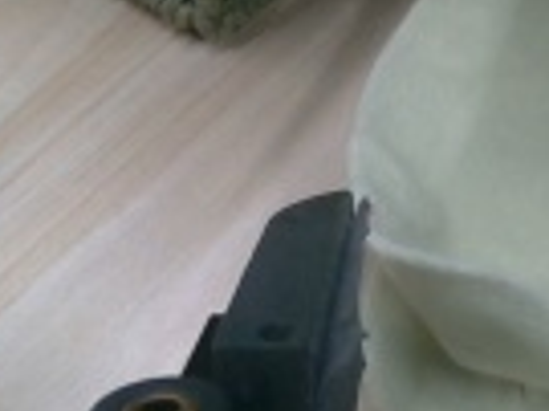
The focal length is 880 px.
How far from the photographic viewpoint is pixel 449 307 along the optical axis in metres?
0.14

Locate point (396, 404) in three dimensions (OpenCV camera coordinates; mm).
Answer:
(20, 32, 140)

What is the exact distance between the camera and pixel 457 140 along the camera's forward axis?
18.1cm

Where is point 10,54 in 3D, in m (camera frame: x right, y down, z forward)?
(-0.053, -0.031, 0.191)

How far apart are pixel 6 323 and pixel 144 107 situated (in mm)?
52

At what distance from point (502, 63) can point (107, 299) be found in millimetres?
96

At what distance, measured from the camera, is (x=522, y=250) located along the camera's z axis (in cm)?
16.9

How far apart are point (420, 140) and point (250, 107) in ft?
0.12

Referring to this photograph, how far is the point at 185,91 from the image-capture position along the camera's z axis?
7.42 inches

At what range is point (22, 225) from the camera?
0.17 metres

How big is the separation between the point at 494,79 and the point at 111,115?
8.0 cm

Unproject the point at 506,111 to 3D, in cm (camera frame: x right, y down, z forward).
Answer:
(5.0, -2.0, 18.4)

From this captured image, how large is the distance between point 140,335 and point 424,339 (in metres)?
0.05

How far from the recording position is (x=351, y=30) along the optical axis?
0.662ft

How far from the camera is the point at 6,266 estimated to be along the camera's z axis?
0.16 meters

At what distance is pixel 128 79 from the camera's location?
189 millimetres

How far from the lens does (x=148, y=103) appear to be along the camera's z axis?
0.610 feet
